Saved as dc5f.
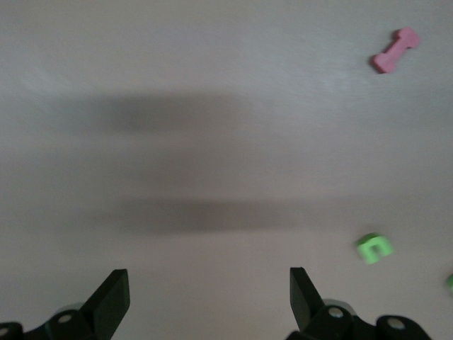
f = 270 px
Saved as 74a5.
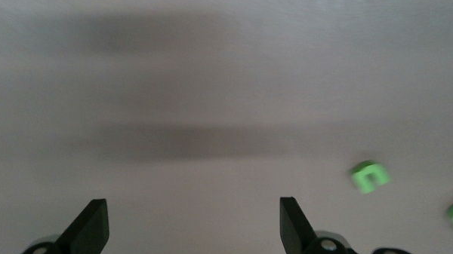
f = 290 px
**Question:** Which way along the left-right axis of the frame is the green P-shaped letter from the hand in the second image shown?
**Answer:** right

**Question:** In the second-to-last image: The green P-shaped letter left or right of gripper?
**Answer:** right

